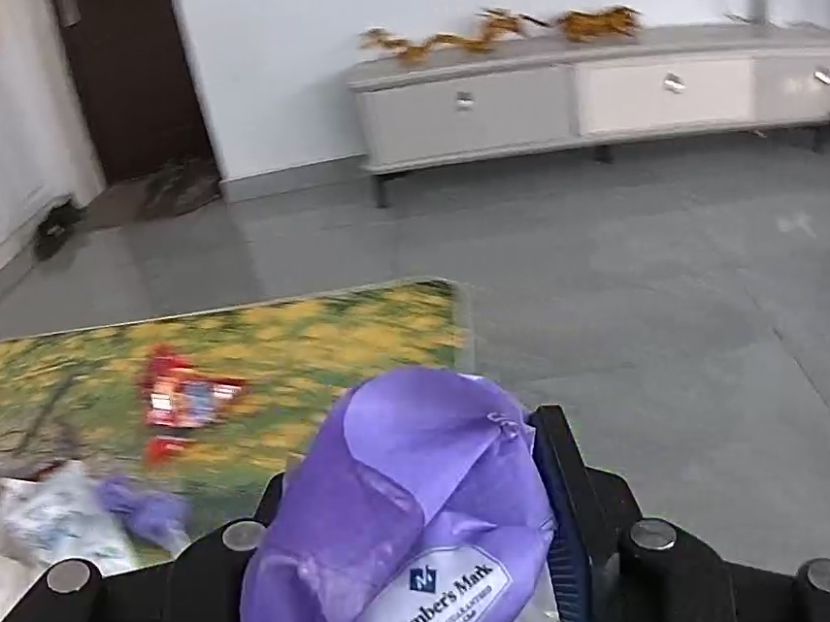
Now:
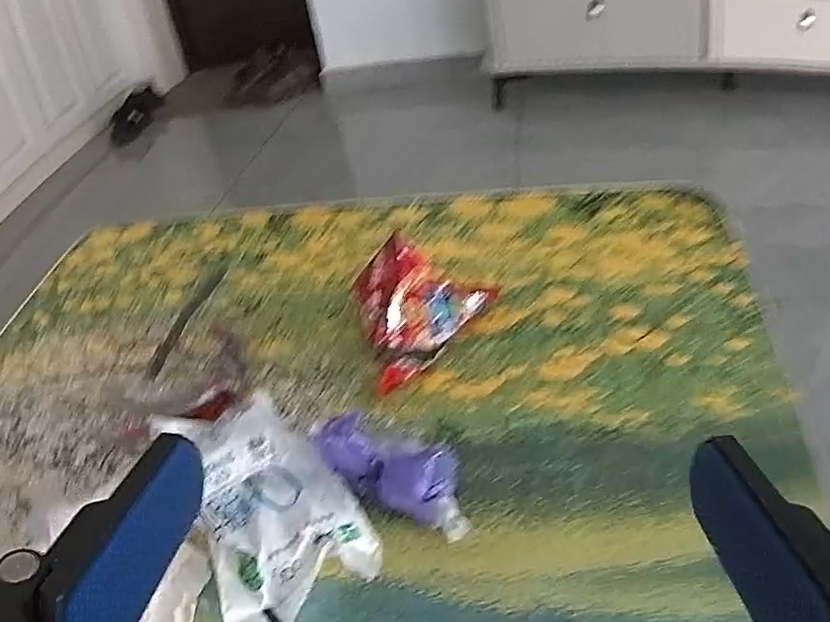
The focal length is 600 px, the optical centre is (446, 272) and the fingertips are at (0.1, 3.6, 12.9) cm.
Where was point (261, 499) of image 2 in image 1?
[66, 532]
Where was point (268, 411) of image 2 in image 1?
[78, 474]
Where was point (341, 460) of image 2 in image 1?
[111, 504]
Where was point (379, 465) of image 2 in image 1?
[132, 507]
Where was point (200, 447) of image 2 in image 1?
[27, 496]
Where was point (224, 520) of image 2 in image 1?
[39, 544]
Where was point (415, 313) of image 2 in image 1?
[181, 401]
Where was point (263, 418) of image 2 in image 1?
[73, 478]
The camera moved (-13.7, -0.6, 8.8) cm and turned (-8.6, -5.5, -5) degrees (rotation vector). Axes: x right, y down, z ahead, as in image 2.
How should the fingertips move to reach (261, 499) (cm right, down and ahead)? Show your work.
Same point in image 1: (66, 532)
Lens distortion: too large to triangulate
Estimated depth ≈ 24.5 cm
Right of the camera ≈ -8.2 cm
Down from the camera ≈ 10.1 cm
From the fingertips = (right, down, depth) − fingertips = (-8.2, 10.1, 24.5) − (0.1, 3.6, 12.9) = (-8.3, 6.5, 11.6) cm
Would closing now pinch that exact spot? no
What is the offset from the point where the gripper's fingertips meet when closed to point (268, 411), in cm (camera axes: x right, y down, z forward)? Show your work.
Same point in image 1: (78, 474)
Lens distortion: too large to triangulate
Estimated depth ≈ 28.1 cm
Right of the camera ≈ -8.8 cm
Down from the camera ≈ 6.8 cm
From the fingertips = (right, down, depth) − fingertips = (-8.8, 6.8, 28.1) − (0.1, 3.6, 12.9) = (-8.9, 3.2, 15.2) cm
Would closing now pinch that exact spot? no
